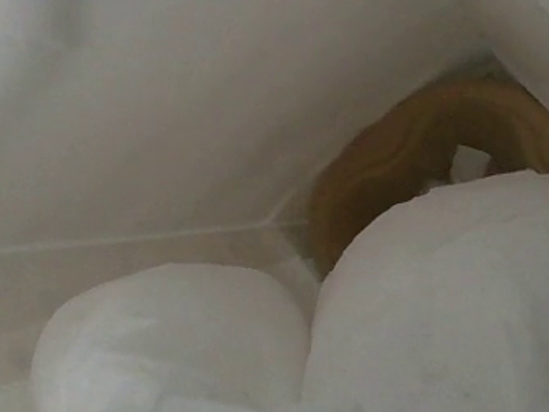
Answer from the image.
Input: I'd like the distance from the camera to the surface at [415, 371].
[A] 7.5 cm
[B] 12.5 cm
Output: A
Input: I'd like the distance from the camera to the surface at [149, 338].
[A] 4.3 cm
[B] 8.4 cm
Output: B
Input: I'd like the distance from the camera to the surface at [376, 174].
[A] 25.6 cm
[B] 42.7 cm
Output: A
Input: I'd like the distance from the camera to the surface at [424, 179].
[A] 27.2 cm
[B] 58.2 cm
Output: A
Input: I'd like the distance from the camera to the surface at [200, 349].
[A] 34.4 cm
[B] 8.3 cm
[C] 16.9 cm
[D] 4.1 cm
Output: B
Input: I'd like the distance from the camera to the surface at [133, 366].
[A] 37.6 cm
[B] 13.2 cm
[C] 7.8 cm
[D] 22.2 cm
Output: C
